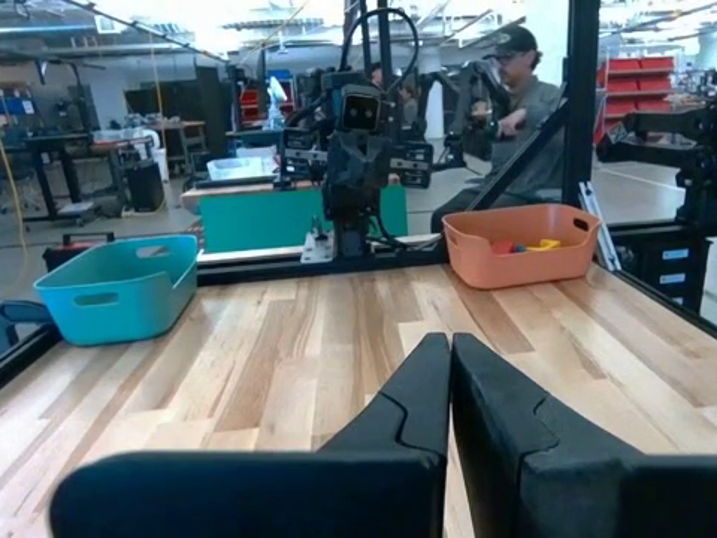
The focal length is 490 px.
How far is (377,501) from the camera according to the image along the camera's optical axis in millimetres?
36

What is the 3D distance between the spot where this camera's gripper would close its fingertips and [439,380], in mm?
30

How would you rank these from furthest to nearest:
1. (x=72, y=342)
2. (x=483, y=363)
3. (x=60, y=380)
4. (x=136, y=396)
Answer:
1. (x=72, y=342)
2. (x=60, y=380)
3. (x=136, y=396)
4. (x=483, y=363)

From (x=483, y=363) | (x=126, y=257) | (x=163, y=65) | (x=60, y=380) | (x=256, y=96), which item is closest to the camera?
(x=483, y=363)

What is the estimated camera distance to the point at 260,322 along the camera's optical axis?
2.036ft

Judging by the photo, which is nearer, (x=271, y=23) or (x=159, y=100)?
(x=271, y=23)

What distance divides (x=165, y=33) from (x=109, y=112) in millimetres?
893

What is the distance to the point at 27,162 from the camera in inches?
181.68

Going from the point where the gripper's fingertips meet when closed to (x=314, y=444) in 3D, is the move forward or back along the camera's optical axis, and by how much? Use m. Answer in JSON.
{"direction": "forward", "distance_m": 0.274}

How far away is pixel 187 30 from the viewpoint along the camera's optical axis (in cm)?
419.6

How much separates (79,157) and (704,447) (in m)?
5.22

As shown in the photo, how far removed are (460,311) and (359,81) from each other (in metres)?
0.32

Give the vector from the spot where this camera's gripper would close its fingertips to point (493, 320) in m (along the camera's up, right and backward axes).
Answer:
(-0.040, 0.136, -0.442)

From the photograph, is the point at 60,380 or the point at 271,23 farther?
the point at 271,23

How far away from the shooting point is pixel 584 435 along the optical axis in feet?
0.20

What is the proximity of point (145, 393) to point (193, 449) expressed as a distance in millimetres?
118

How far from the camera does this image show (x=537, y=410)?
0.222 feet

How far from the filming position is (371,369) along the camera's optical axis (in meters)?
0.48

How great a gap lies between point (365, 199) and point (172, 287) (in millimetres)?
293

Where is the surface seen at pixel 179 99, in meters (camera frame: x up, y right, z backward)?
(1.503, -1.568, -4.471)

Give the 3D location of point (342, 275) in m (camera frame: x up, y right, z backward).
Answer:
(-0.011, -0.022, -0.753)

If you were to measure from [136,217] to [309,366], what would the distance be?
452.6 centimetres

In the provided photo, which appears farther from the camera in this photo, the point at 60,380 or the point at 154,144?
the point at 154,144

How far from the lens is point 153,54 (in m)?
4.37

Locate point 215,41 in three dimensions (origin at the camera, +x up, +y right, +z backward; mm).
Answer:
(1912, -1185, -4202)

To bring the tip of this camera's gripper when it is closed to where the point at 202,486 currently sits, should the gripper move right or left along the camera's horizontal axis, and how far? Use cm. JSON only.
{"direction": "left", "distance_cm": 3.3}

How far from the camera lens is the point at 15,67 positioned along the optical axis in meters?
4.44
